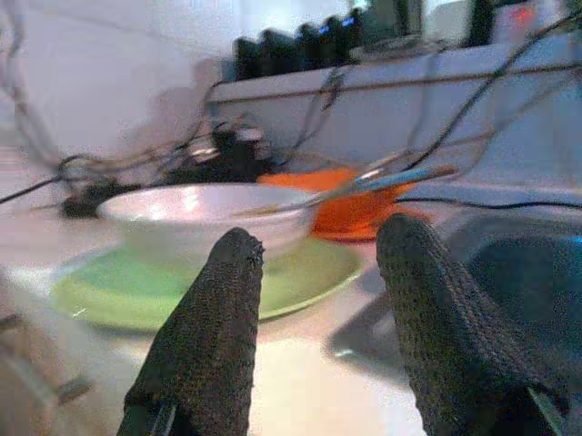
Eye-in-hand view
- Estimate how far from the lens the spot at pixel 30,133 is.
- approx. 611 mm
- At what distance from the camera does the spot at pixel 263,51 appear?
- approx. 804 mm
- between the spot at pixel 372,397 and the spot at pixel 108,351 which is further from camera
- the spot at pixel 108,351
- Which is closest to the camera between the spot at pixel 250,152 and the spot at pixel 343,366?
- the spot at pixel 343,366
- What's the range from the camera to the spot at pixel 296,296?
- approx. 254 mm
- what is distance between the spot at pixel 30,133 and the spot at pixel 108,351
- approx. 552 mm
